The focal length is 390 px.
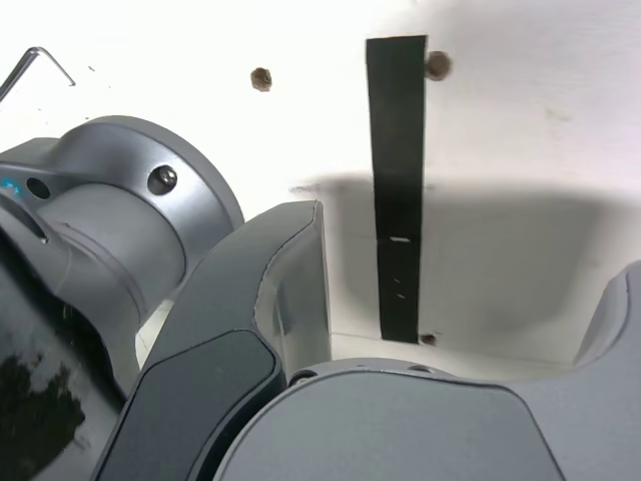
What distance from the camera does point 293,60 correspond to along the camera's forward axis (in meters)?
0.141

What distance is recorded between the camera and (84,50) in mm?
160

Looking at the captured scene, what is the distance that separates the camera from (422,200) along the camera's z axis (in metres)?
0.160

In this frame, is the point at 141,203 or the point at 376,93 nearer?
the point at 376,93

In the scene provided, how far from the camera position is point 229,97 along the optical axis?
0.510 feet

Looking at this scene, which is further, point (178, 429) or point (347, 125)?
point (347, 125)

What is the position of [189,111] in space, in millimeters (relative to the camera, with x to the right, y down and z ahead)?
(-54, -54, 164)

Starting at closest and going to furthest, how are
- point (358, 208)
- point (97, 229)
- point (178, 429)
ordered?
point (178, 429) → point (97, 229) → point (358, 208)

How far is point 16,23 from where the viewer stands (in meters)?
0.161

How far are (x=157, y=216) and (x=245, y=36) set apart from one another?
83 millimetres

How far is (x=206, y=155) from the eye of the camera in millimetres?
175

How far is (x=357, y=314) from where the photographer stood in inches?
8.24

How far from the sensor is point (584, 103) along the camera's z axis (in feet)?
0.408

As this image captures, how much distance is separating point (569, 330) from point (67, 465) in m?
0.208

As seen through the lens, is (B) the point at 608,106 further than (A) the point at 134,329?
No

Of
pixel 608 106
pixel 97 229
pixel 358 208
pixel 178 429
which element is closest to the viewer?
pixel 178 429

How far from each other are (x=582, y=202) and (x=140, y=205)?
176mm

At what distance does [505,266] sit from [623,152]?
5.9cm

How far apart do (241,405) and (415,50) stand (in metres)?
0.120

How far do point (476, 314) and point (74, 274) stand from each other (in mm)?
170

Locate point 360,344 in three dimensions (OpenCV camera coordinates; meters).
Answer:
(0.024, 0.059, 0.223)

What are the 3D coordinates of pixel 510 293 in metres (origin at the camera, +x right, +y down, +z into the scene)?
(0.087, 0.023, 0.175)

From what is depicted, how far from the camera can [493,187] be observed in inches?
5.86
